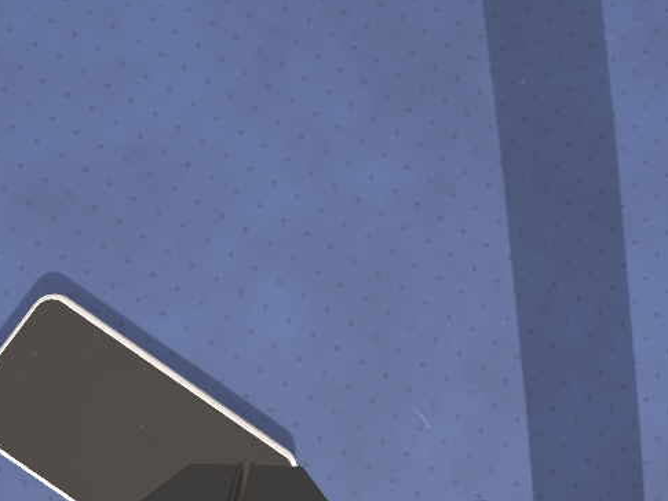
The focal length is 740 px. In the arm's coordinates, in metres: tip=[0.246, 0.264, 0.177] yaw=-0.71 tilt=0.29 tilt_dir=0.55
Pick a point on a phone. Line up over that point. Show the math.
Phone: at (101, 410)
Spot straight below the gripper: (259, 326)
Gap right in the picture ≈ -0.071 m
Gap up in the picture ≈ -0.039 m
Picture right, in the arm's axes = (cos(yaw), sin(yaw)) = (cos(-0.71), sin(-0.71)) = (0.758, -0.652)
Picture up, in the arm's axes = (-sin(yaw), cos(yaw)) = (0.652, 0.758)
Move = gap right × picture right + gap up × picture up = -0.071 × (0.758, -0.652) + (-0.039) × (0.652, 0.758) = (-0.079, 0.017) m
New position = tip + move = (0.246, 0.264) + (-0.079, 0.017) = (0.167, 0.281) m
Distance to move = √((-0.079)² + 0.017²) = 0.081 m
Lined up before moving (within 0.02 m)? 0.081 ≥ 0.02, so no
